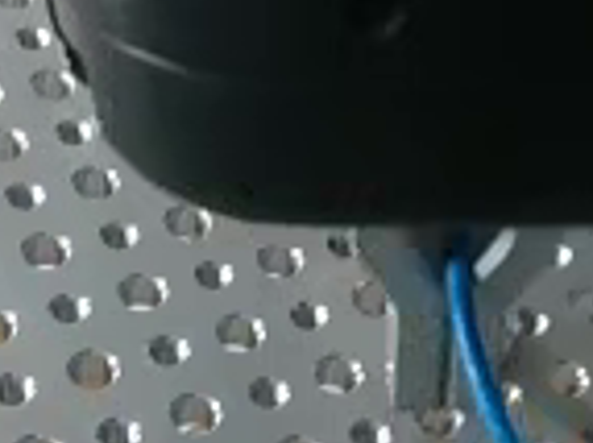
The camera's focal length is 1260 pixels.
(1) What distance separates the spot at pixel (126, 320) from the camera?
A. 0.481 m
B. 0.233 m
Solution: B.
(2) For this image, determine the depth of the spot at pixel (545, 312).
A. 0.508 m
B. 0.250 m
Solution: B.
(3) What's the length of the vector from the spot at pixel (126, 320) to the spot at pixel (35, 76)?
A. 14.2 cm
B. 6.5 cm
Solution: B.
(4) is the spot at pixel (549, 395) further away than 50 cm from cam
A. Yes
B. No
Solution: B.
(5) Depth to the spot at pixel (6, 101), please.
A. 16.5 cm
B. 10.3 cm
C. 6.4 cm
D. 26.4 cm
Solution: D.
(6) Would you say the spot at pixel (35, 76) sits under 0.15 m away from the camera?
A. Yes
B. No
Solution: B.
